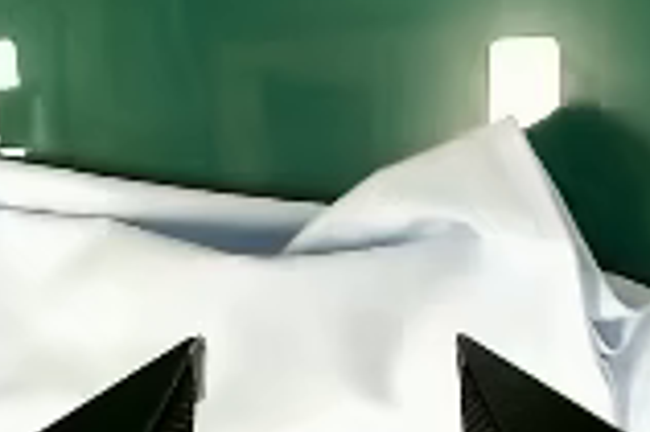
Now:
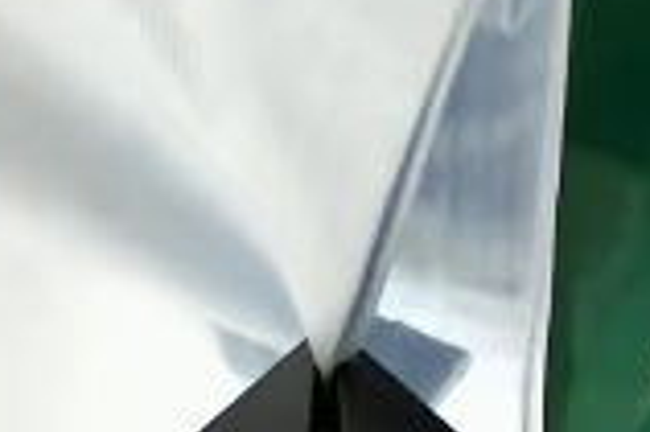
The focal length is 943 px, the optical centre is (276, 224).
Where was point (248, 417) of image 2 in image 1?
on the gripper
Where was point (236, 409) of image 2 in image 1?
on the gripper
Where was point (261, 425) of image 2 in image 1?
on the gripper
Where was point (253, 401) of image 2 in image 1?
on the gripper
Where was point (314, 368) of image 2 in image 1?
on the gripper
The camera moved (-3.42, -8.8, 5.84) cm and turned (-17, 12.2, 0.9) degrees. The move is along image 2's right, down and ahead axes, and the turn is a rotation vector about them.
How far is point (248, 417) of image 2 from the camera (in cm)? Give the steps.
Same point in image 1: it moves with the camera, so can't triangulate
Estimated depth ≈ 13.0 cm
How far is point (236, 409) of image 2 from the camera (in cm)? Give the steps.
Same point in image 1: it moves with the camera, so can't triangulate
Estimated depth ≈ 13.3 cm
